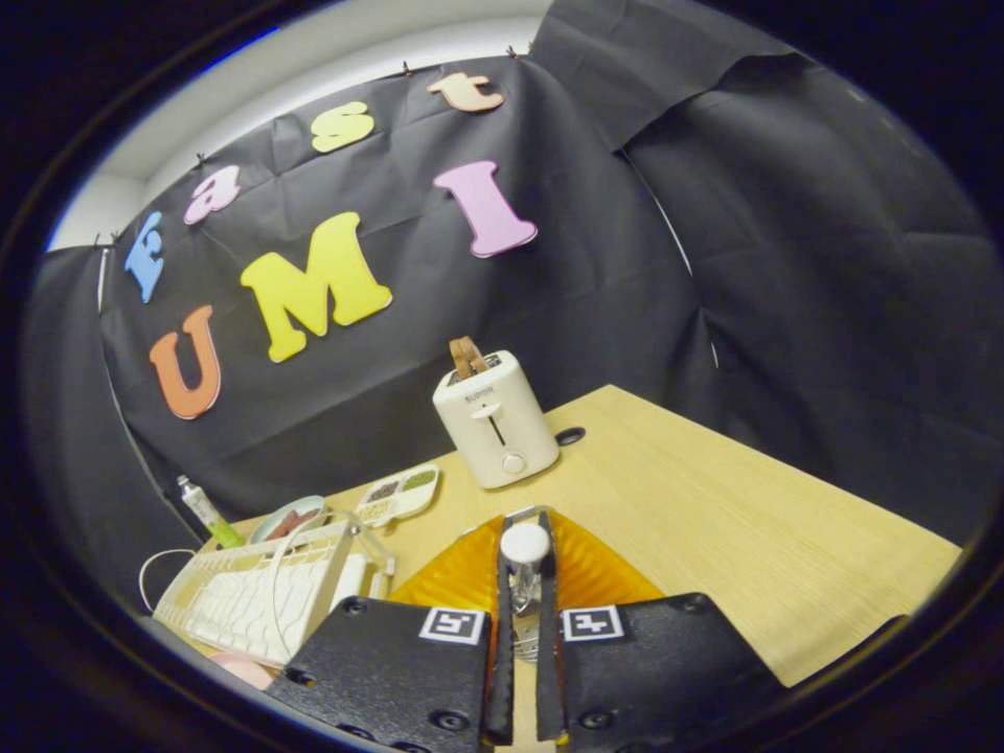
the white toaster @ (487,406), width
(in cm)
11.6cm wide.
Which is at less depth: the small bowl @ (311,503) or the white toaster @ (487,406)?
The white toaster is nearer the lens.
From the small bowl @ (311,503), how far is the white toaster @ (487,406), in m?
Straight line: 0.509m.
